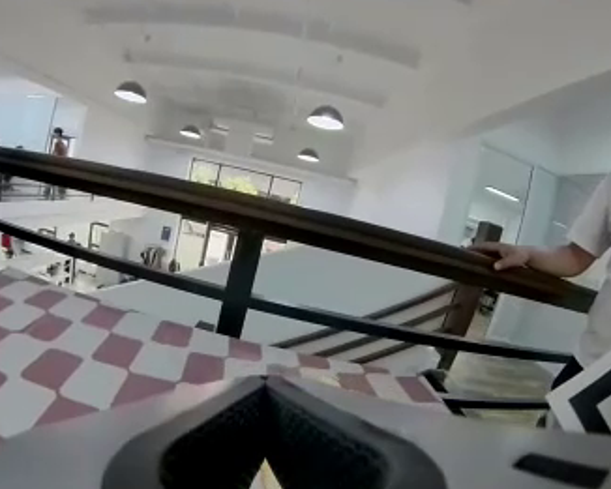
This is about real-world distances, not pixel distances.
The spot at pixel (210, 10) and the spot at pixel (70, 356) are 468 cm apart.
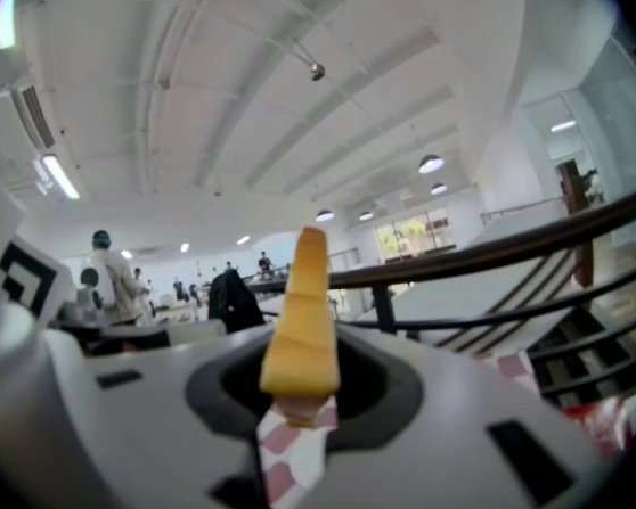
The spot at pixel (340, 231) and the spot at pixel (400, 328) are 588 cm apart.
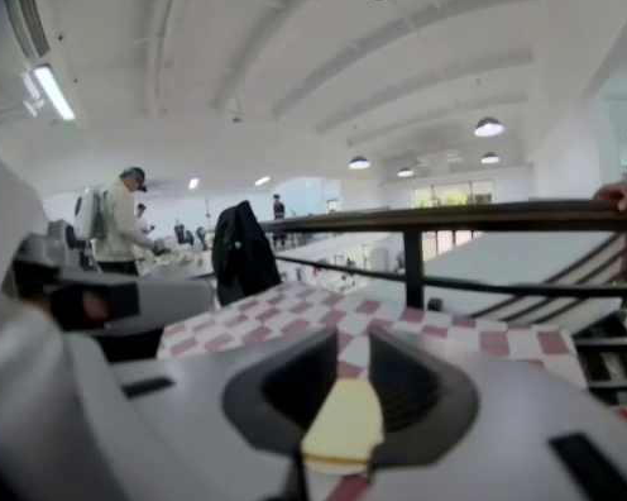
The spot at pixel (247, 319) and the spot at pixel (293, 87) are 440 cm apart.
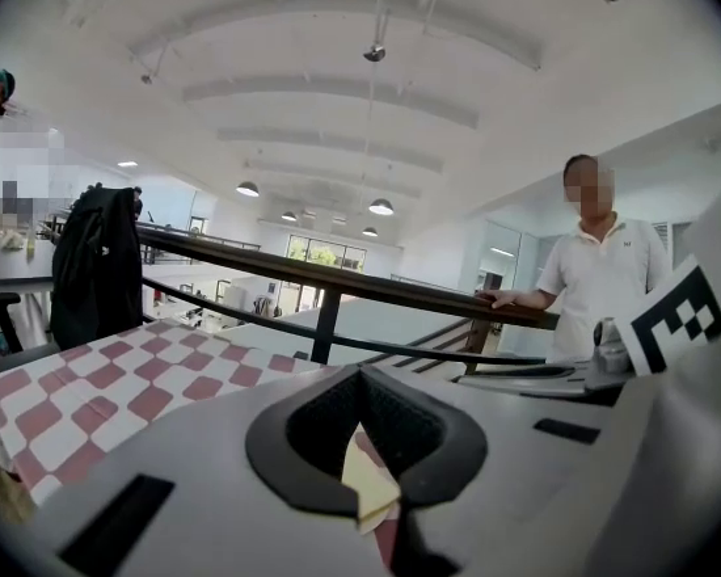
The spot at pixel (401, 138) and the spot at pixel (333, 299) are 386 cm apart.
